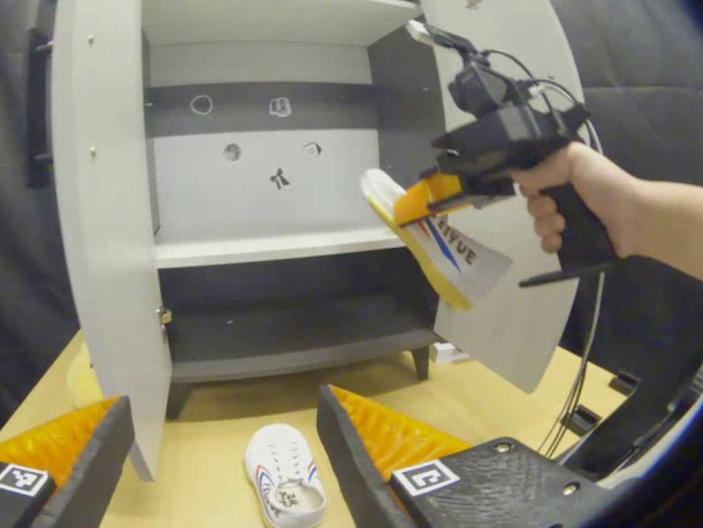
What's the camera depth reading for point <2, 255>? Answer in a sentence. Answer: The estimated depth of point <2, 255> from the camera is 529 mm.
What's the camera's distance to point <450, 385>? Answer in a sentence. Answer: The camera sees point <450, 385> at a depth of 679 mm.
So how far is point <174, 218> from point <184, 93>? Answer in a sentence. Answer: Point <184, 93> lies at a distance from point <174, 218> of about 283 mm.
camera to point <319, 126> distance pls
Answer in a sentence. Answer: The camera is separated from point <319, 126> by 691 mm.
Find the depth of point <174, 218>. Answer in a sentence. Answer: Point <174, 218> lies at roughly 614 mm from the camera.
